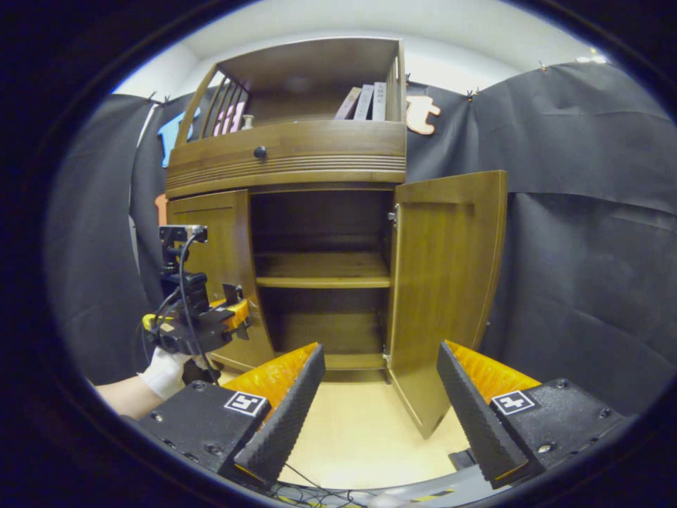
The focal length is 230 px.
camera range to the spot at pixel (233, 146) (centimetres):
39
depth at the spot at pixel (263, 216) (centimetres):
79
depth excess of the spot at pixel (378, 231) over the spot at pixel (401, 216) (centimetres):
41
